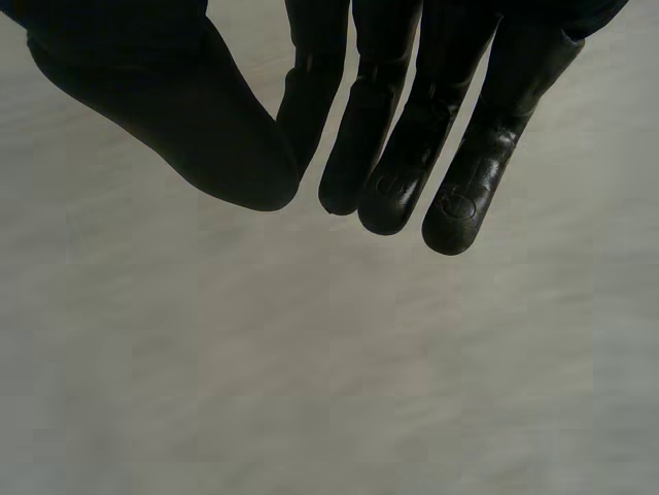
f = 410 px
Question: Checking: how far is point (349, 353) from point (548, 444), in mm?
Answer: 312 mm

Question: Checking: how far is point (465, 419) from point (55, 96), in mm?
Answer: 704 mm

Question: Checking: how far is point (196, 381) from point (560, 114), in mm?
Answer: 631 mm

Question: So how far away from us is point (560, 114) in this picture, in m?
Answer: 0.583 m

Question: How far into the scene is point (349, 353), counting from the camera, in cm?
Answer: 55.3 cm

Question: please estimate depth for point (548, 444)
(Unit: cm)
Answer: 56.6 cm

